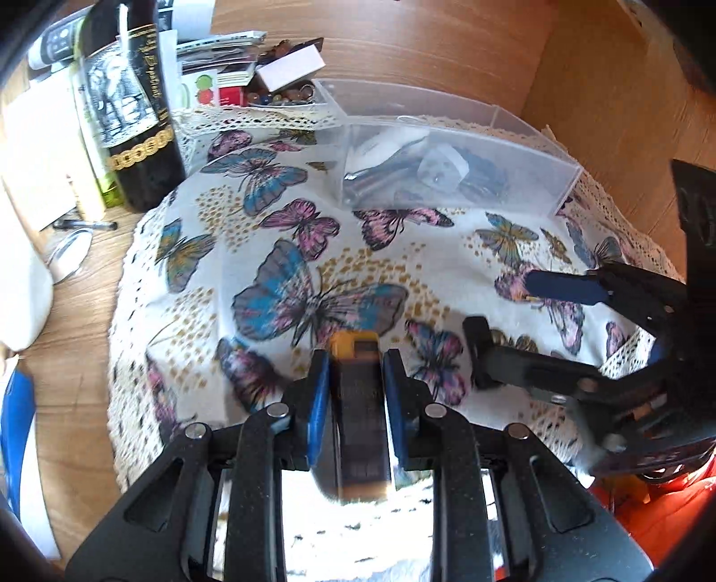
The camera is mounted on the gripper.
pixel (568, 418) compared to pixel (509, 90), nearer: Pixel (568, 418).
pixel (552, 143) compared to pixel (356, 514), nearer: Pixel (356, 514).
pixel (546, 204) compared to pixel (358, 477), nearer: Pixel (358, 477).
